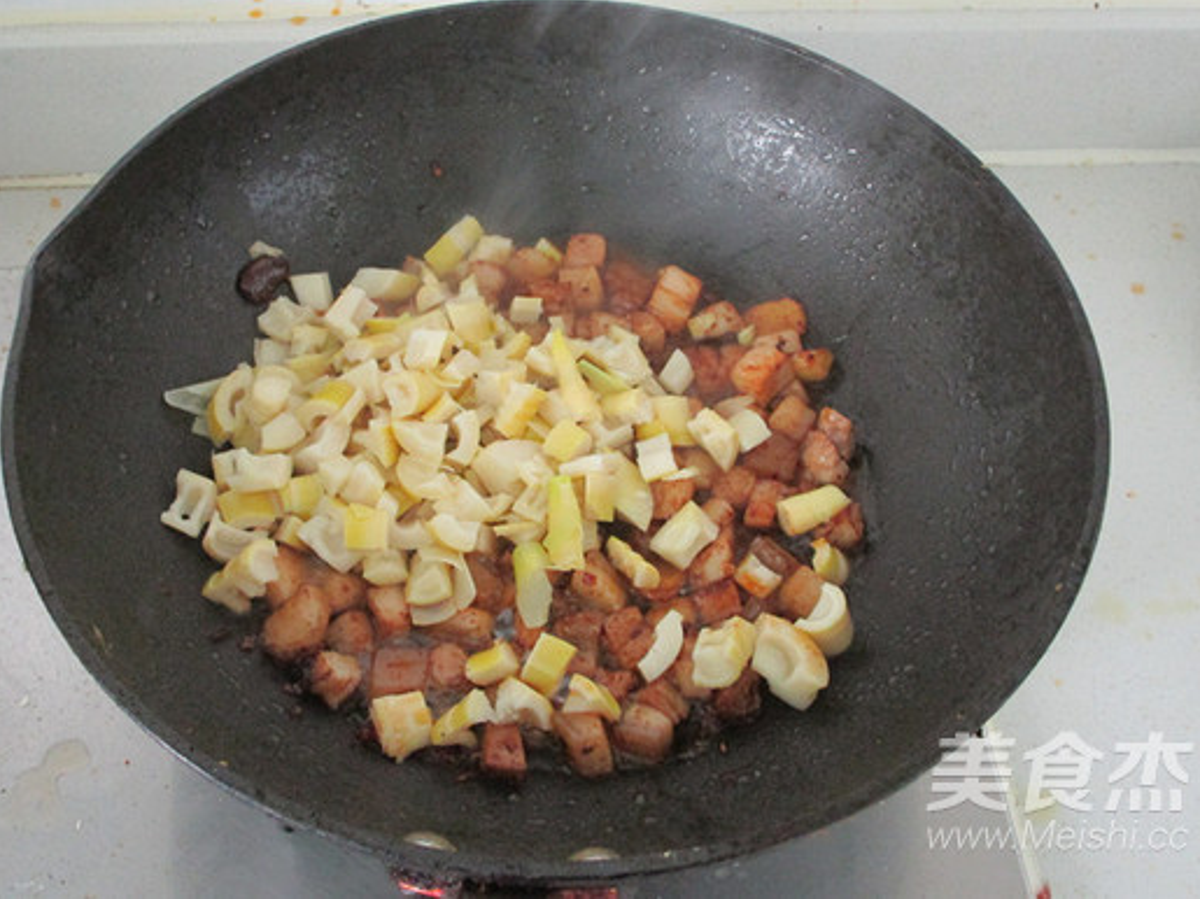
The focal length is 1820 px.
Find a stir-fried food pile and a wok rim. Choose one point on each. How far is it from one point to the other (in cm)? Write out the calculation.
Stir-fried food pile: pixel (532, 504), depth ≈ 56.4 cm
Wok rim: pixel (523, 865), depth ≈ 45.2 cm
Gap across the image ≈ 8.2 cm
Depth gap = 56.4 − 45.2 = 11.2 cm
Straight-line distance = √(gap across the image² + depth gap²) = √(8.2² + 11.2²) = 13.9 cm
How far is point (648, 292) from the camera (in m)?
0.636
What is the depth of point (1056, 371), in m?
0.537
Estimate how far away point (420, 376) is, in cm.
57.8
